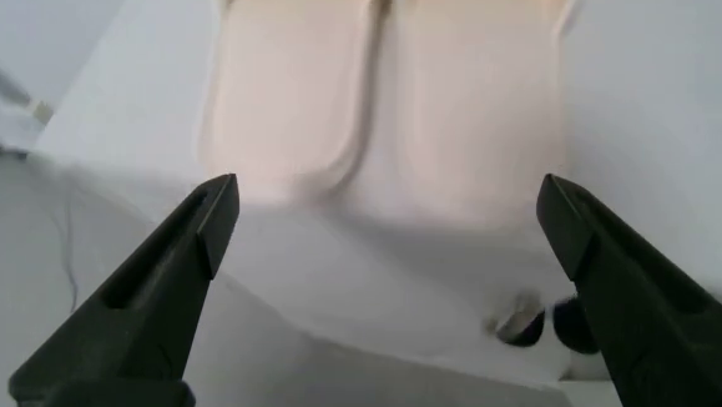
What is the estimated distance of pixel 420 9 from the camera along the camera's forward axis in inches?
10.24

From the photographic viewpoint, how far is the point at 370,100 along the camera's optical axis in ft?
0.781

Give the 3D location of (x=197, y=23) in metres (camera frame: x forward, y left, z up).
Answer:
(0.282, 0.113, 0.125)

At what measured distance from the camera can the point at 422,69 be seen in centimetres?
24.0

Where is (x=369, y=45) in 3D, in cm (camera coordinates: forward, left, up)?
(25.0, -0.5, 9.7)

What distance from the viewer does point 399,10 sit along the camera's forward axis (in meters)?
0.262

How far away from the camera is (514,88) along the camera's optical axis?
0.231m

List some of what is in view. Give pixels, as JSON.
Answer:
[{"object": "cream slippers", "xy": [297, 96]}]

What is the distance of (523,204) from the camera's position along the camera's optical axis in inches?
7.73

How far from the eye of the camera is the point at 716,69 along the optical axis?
0.767 feet

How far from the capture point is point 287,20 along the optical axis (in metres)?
0.259
